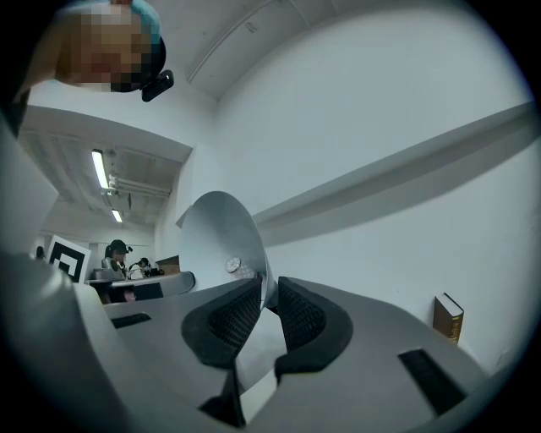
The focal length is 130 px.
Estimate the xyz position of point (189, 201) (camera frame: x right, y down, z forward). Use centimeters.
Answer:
(-46.9, -7.5, 67.8)

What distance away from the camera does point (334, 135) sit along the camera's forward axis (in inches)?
15.17

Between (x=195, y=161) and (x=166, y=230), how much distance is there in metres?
2.457

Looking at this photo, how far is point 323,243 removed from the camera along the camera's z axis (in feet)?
1.718

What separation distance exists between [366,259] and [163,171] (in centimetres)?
337.1

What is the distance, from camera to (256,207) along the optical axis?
1.909 feet

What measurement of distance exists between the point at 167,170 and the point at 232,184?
2556mm

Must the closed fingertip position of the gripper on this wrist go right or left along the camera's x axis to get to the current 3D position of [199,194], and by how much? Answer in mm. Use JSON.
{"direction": "left", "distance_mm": 415}

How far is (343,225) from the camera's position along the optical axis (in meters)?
0.481

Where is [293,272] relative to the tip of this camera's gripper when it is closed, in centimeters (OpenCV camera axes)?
(12.5, 23.4, 48.4)

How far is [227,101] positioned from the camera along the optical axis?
3.391 ft

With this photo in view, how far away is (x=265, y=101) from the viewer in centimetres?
64.6

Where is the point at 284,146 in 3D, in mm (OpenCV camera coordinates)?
(64, -296, 518)

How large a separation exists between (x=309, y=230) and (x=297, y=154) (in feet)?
1.101

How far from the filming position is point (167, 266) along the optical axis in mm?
2649

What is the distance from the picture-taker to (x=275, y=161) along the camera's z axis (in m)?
0.542

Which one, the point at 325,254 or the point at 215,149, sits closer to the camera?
the point at 325,254

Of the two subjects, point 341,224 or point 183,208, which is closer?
point 341,224

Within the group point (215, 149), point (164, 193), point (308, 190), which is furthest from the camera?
point (164, 193)

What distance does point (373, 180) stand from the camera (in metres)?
0.421

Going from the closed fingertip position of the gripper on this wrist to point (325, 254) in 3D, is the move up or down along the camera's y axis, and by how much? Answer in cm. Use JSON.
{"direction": "down", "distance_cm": 11.8}

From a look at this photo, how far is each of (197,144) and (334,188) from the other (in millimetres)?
971

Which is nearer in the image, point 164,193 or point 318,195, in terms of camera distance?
point 318,195

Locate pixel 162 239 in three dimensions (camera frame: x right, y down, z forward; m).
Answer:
(-2.647, 0.629, 2.591)

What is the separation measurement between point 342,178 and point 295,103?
0.457 meters

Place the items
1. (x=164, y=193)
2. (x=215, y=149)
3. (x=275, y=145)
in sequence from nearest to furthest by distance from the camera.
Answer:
(x=275, y=145) < (x=215, y=149) < (x=164, y=193)

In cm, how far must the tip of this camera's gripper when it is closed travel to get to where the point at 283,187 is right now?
42.8
